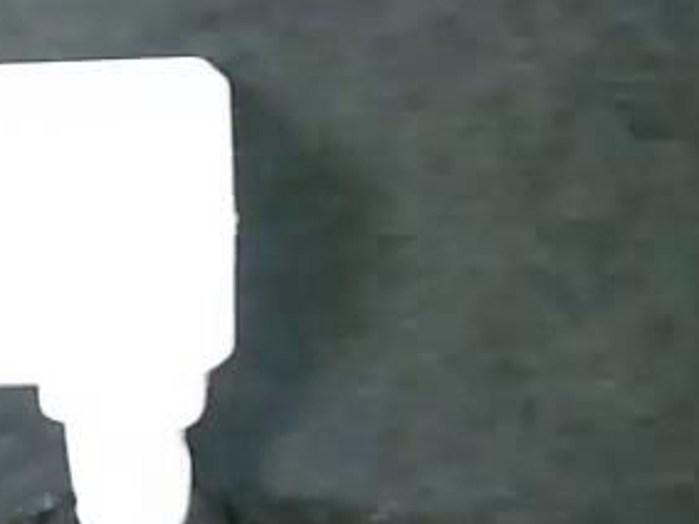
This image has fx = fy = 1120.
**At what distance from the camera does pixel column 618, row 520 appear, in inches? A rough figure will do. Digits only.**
5

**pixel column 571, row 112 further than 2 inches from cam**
Yes.

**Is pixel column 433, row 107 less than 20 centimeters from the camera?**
Yes.

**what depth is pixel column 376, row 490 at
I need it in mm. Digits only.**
125

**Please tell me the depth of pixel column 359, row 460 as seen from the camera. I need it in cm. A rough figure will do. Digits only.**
12

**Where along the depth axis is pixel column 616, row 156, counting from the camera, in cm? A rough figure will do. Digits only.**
12

